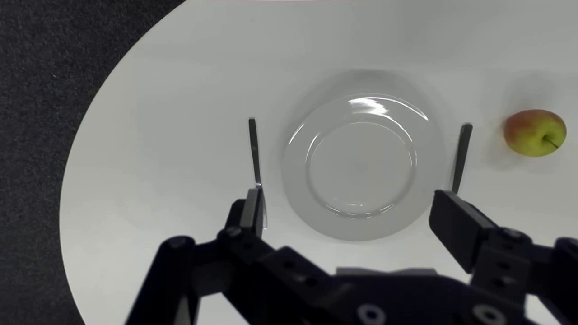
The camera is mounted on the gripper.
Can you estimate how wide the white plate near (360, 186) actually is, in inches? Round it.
10 inches
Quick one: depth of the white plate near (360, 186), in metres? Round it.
0.51 metres
